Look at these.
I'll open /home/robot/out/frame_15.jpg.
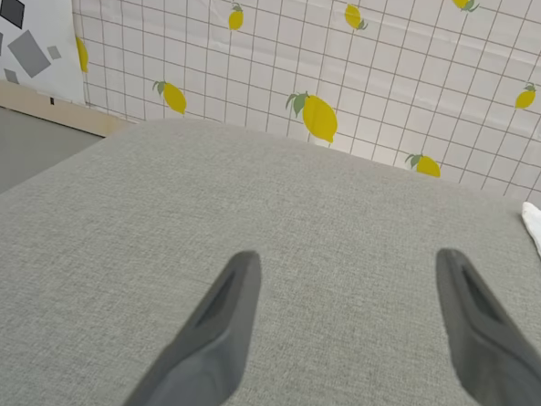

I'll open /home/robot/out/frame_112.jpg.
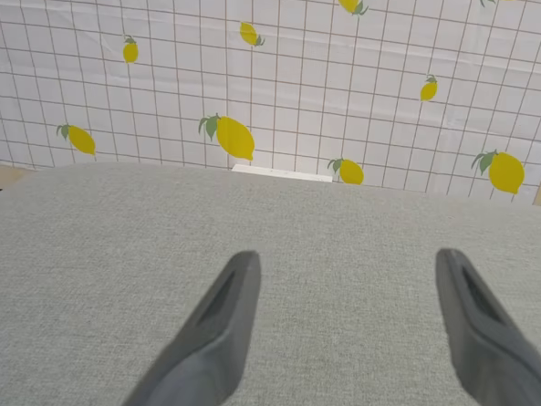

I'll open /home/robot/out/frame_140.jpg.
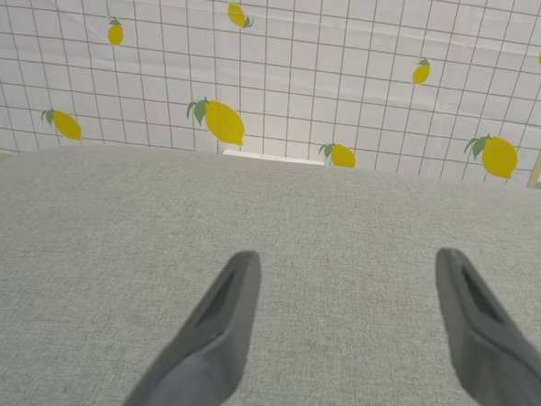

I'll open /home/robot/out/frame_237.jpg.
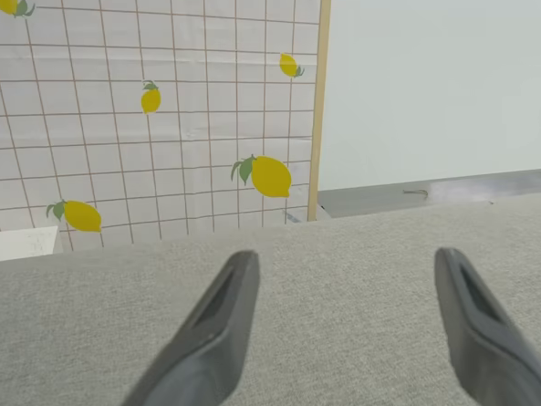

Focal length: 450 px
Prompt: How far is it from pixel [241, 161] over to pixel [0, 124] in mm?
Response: about 367 millimeters

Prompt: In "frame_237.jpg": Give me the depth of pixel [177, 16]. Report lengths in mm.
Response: about 712 millimeters

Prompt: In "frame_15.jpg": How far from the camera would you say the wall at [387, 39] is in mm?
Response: about 830 millimeters

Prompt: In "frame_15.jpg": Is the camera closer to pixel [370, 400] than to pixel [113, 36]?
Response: yes

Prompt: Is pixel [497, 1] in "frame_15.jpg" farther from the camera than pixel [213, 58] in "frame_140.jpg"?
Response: no

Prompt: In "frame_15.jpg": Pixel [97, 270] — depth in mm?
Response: about 268 millimeters

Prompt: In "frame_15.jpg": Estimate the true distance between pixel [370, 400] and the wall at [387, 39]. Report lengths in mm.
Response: about 768 millimeters

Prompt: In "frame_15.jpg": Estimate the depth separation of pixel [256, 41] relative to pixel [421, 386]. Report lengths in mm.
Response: about 711 millimeters

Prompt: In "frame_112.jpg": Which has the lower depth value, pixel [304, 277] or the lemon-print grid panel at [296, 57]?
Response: pixel [304, 277]

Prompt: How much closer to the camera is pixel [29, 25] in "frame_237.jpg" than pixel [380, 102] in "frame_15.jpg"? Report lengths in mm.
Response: 222 millimeters

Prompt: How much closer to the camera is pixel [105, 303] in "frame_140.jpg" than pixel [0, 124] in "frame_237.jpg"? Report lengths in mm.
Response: 446 millimeters

